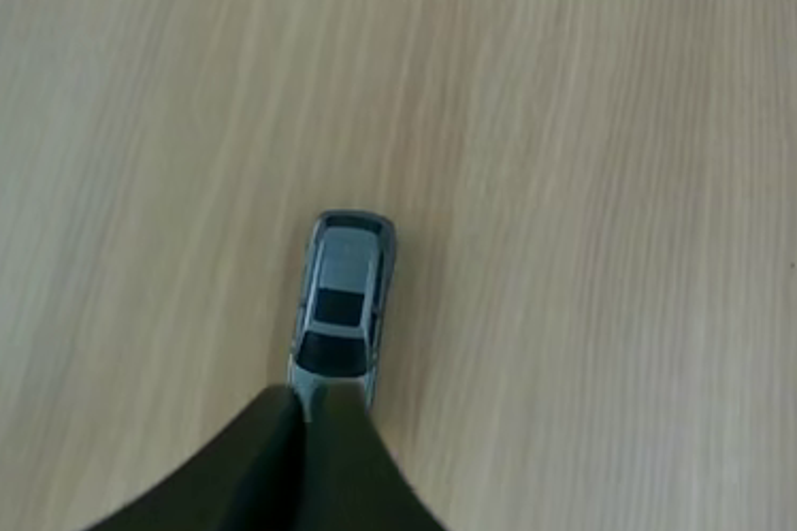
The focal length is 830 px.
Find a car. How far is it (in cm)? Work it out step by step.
Pixel: (348, 263)
Endpoints: (299, 307), (383, 320)
Apparent size = √((383 - 299)² + (320 - 307)²) = 85 px
Real size ≈ 2.5 cm
Distance = focal length × real size / apparent size = 830 × 2.5 / 85 = 24.4 cm
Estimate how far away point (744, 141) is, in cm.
28.6
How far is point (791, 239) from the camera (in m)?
0.280
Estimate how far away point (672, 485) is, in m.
0.258
